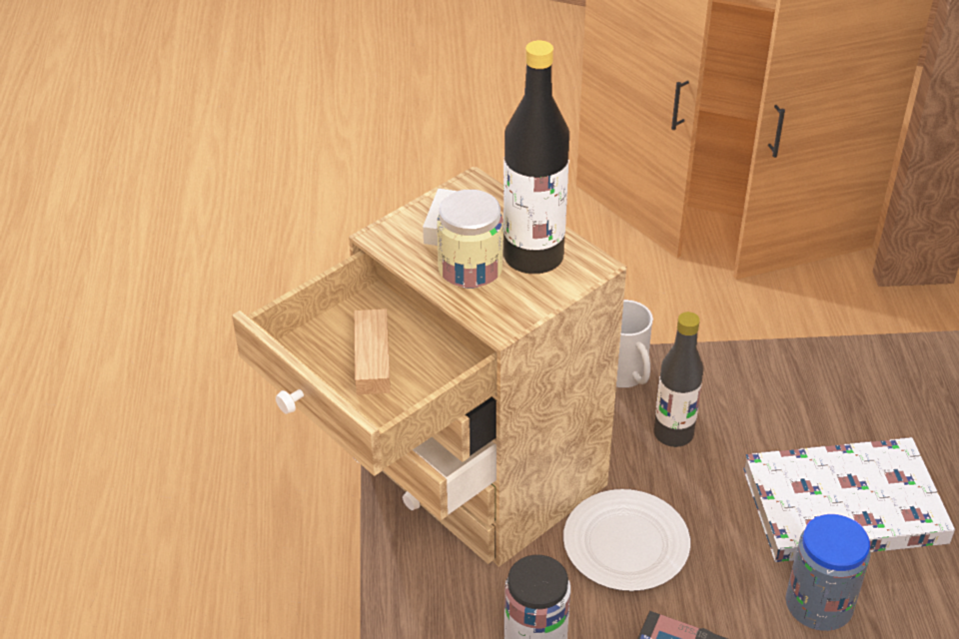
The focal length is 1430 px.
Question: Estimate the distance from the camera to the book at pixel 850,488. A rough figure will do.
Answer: 2.0 metres

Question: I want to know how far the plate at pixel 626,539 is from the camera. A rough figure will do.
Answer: 2.0 metres

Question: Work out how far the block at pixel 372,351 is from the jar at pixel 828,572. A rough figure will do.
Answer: 0.6 metres

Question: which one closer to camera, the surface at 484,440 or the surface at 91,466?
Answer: the surface at 484,440

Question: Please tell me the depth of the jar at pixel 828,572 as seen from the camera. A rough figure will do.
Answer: 1.8 metres

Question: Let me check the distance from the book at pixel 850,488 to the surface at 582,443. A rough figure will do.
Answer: 0.4 metres

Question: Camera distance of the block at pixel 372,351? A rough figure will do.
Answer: 1.7 metres

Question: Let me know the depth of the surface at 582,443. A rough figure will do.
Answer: 1.9 metres

